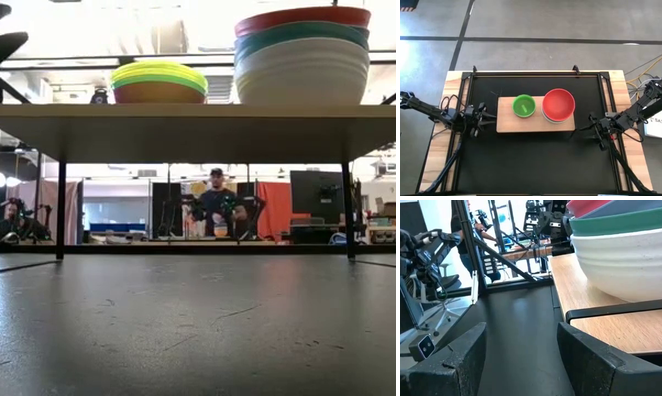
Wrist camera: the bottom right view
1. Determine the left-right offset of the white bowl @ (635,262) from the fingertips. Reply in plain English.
Approximately 9.7 centimetres right.
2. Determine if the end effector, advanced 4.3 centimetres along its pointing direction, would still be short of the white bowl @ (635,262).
yes
